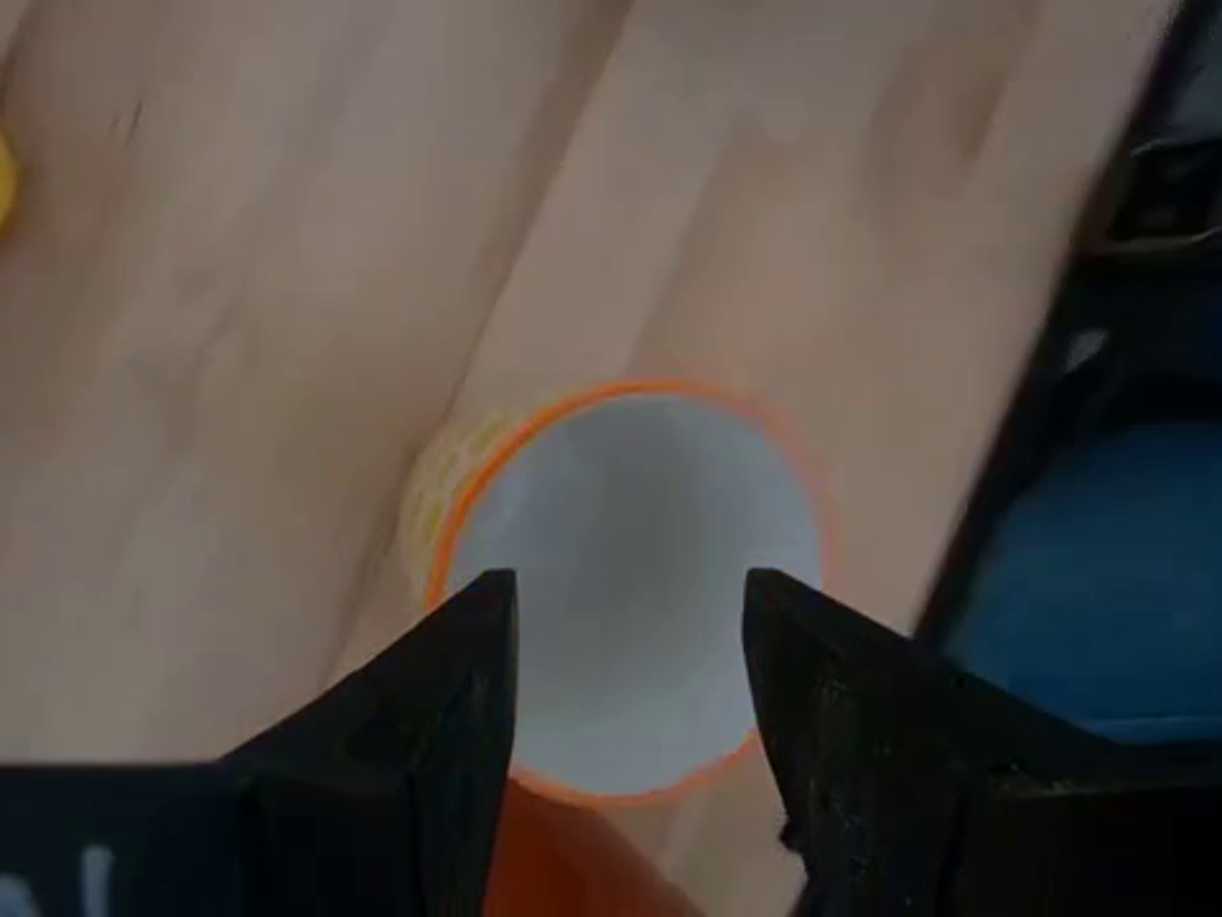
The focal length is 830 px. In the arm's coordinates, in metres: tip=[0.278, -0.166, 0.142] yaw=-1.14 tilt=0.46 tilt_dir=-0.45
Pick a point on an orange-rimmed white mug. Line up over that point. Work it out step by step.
Orange-rimmed white mug: at (630, 492)
Spot straight below the gripper: (533, 556)
Offset right in the picture ≈ 0.019 m
Offset up in the picture ≈ 0.011 m
Picture right, in the arm's axes = (cos(yaw), sin(yaw)) = (cos(-1.14), sin(-1.14)) = (0.418, -0.909)
Picture up, in the arm's axes = (-sin(yaw), cos(yaw)) = (0.909, 0.418)
Move = offset right · picture right + offset up · picture up = 0.019 · (0.418, -0.909) + 0.011 · (0.909, 0.418) = (0.018, -0.013) m
Goal = tip + move = (0.278, -0.166) + (0.018, -0.013) = (0.296, -0.179) m
Distance to move = √(0.018² + (-0.013)²) = 0.022 m
Lined up already (within 0.02 m)? 0.022 ≥ 0.02, so no
